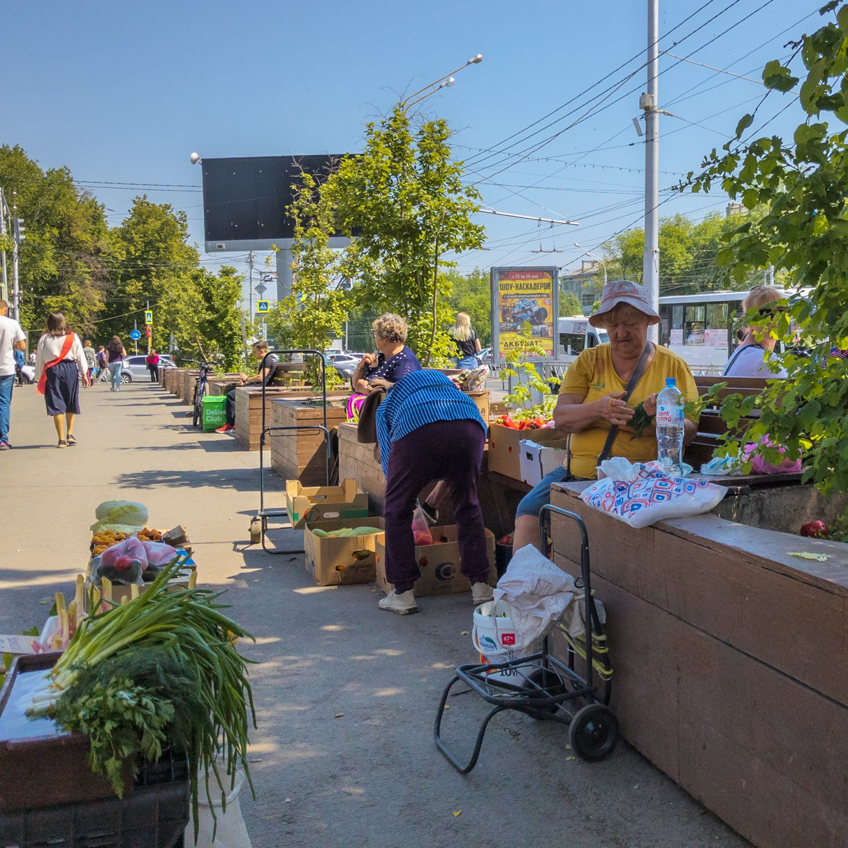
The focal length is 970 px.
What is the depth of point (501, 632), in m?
3.924
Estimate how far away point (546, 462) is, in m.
6.152
